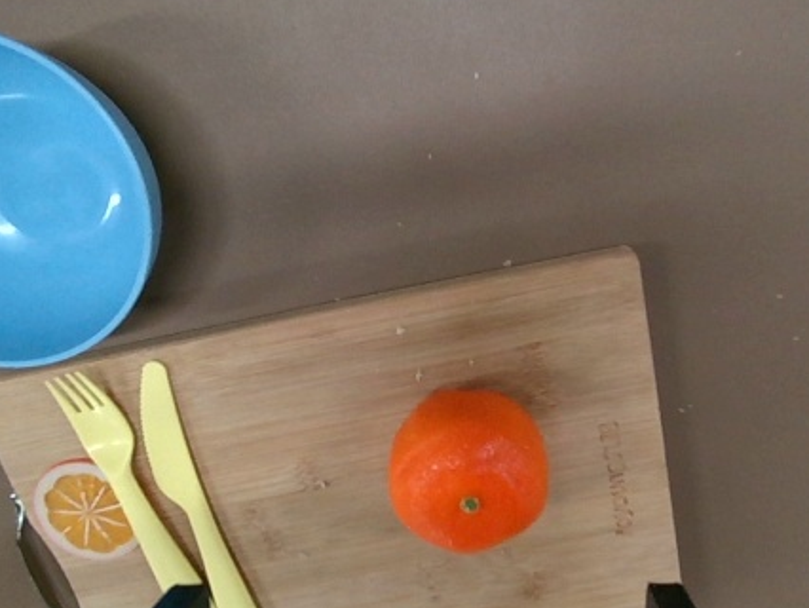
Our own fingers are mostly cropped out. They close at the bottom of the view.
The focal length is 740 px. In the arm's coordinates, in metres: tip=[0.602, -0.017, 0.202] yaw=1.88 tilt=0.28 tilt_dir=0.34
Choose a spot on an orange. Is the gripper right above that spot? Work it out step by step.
Orange: at (468, 455)
Spot straight below the gripper: (449, 305)
Offset right in the picture ≈ 0.007 m
Offset up in the picture ≈ -0.047 m
Picture right, in the arm's axes = (cos(yaw), sin(yaw)) = (cos(1.88), sin(1.88)) = (-0.304, 0.953)
Picture up, in the arm's axes = (-sin(yaw), cos(yaw)) = (-0.953, -0.304)
Move = offset right * picture right + offset up * picture up = 0.007 * (-0.304, 0.953) + (-0.047) * (-0.953, -0.304) = (0.043, 0.021) m
Goal = tip + move = (0.602, -0.017) + (0.043, 0.021) = (0.645, 0.004) m
Distance to move = sqrt(0.043^2 + 0.021^2) = 0.048 m
Lined up (within 0.02 m)? 0.048 >= 0.02, so no
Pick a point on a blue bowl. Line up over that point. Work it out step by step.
Blue bowl: at (12, 189)
Spot straight below the gripper: (449, 305)
Offset right in the picture ≈ -0.191 m
Offset up in the picture ≈ 0.060 m
Picture right, in the arm's axes = (cos(yaw), sin(yaw)) = (cos(1.88), sin(1.88)) = (-0.304, 0.953)
Picture up, in the arm's axes = (-sin(yaw), cos(yaw)) = (-0.953, -0.304)
Move = offset right * picture right + offset up * picture up = -0.191 * (-0.304, 0.953) + 0.060 * (-0.953, -0.304) = (0.001, -0.200) m
Goal = tip + move = (0.602, -0.017) + (0.001, -0.200) = (0.603, -0.217) m
Distance to move = sqrt(0.001^2 + (-0.200)^2) = 0.200 m
Lined up before the move (within 0.02 m)? 0.200 >= 0.02, so no
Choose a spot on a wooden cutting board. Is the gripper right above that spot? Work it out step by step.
Wooden cutting board: at (295, 399)
Spot straight below the gripper: (449, 305)
Offset right in the picture ≈ -0.077 m
Offset up in the picture ≈ -0.046 m
Picture right, in the arm's axes = (cos(yaw), sin(yaw)) = (cos(1.88), sin(1.88)) = (-0.304, 0.953)
Picture up, in the arm's axes = (-sin(yaw), cos(yaw)) = (-0.953, -0.304)
Move = offset right * picture right + offset up * picture up = -0.077 * (-0.304, 0.953) + (-0.046) * (-0.953, -0.304) = (0.067, -0.059) m
Goal = tip + move = (0.602, -0.017) + (0.067, -0.059) = (0.669, -0.076) m
Distance to move = sqrt(0.067^2 + (-0.059)^2) = 0.089 m
Lined up (within 0.02 m)? 0.089 >= 0.02, so no
